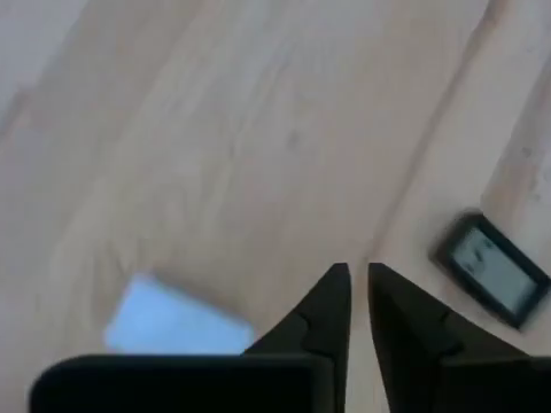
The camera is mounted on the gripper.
How far am I from the black-framed rectangle, measured at the fingertips? Roughly is fine. Answer: 5in
I'm trying to aim at the light-blue block — tell me the sideways and up/down shift. Roughly is fine. Answer: 3in left; 2in down
Estimate how much forward motion is left before the fingertips draw level with the light-blue block. Roughly is fine. Answer: 2in
